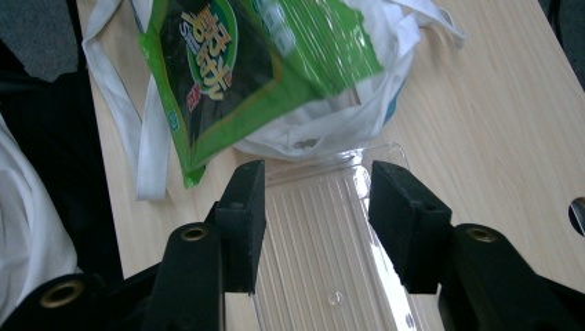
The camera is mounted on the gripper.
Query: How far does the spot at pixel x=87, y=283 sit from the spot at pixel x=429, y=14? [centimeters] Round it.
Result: 35 centimeters
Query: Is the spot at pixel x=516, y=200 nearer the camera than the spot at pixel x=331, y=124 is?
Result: no
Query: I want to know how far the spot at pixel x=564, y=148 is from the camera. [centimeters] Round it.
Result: 37 centimeters
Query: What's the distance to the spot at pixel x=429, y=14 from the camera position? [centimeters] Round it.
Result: 30 centimeters
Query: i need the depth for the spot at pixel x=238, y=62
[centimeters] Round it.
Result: 13 centimeters
